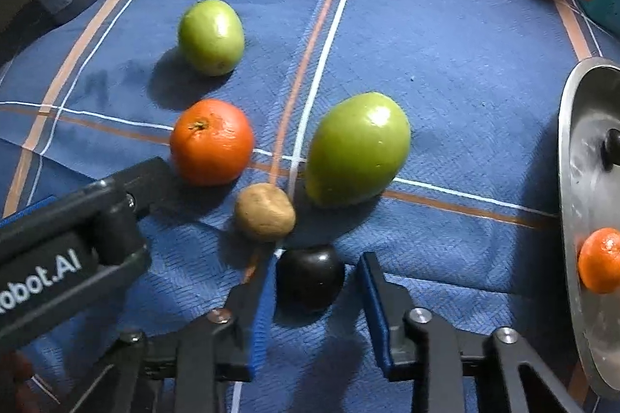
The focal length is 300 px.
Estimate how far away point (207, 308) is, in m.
0.123
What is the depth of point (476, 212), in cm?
12.7
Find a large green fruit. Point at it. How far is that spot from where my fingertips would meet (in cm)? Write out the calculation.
Where the fingertips would meet: pixel (317, 266), depth ≈ 12.9 cm
Large green fruit: pixel (360, 144), depth ≈ 10.8 cm
Forward = object depth - fingertip depth = 10.8 - 12.9 = -2.1 cm
Right of the fingertips ≈ 1.6 cm
Down from the fingertips ≈ -5.2 cm
Distance = √(forward² + right² + down²) = √((-2.1)² + 1.6² + (-5.2)²) = 5.8 cm
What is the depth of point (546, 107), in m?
0.138
